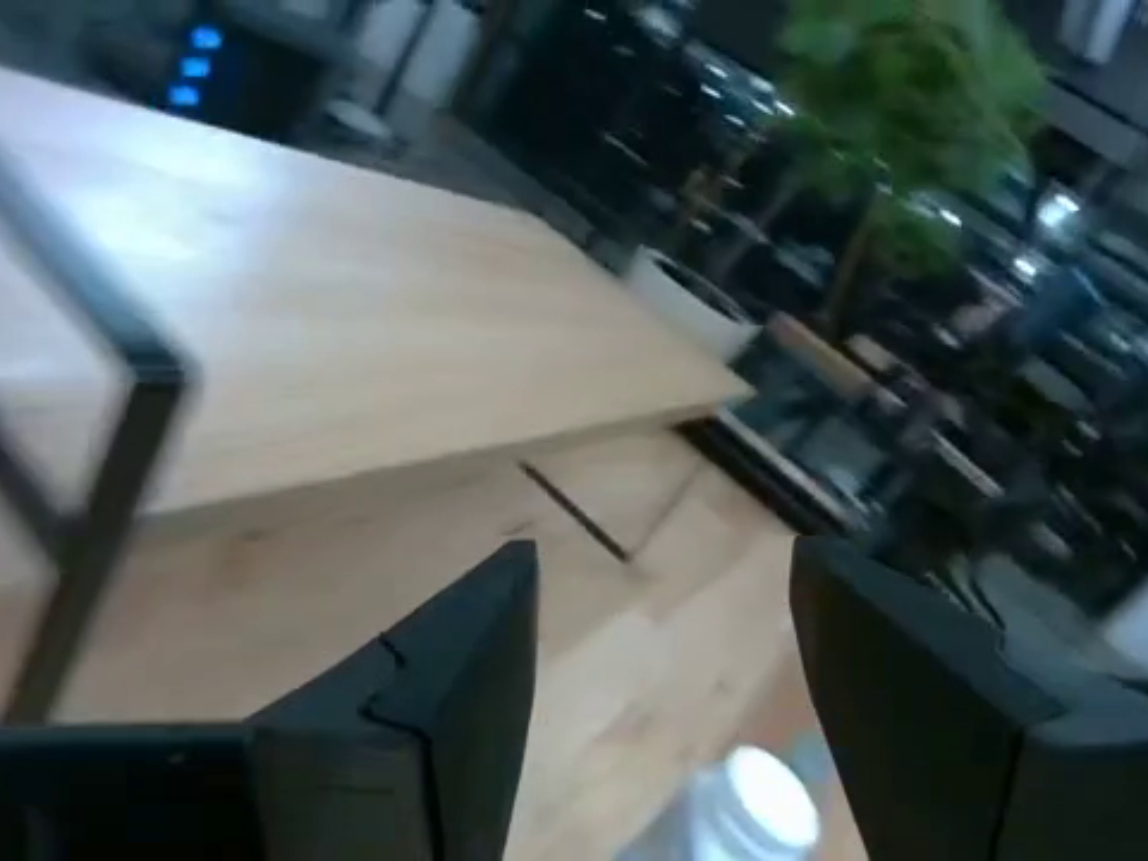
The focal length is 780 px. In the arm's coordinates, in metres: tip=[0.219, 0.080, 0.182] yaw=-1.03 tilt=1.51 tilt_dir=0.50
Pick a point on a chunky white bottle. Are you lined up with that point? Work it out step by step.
Chunky white bottle: at (742, 816)
Going straight down, the gripper lands at: (487, 791)
Error right in the image: about 0.124 m
Error up in the image: about 0.097 m (measured parallel to the ground, though from here the point appears below the landing spot)
Image right, in the arm's axes = (cos(yaw), sin(yaw)) = (cos(-1.03), sin(-1.03)) = (0.515, -0.857)
Image up, in the arm's axes = (-sin(yaw), cos(yaw)) = (0.857, 0.515)
Move = error right * image right + error up * image up = 0.124 * (0.515, -0.857) + 0.097 * (0.857, 0.515) = (0.147, -0.056) m
Goal = tip + move = (0.219, 0.080) + (0.147, -0.056) = (0.366, 0.024) m
Length of the move = sqrt(0.147^2 + (-0.056)^2) = 0.157 m
Lined up (within 0.02 m)? 0.157 >= 0.02, so no
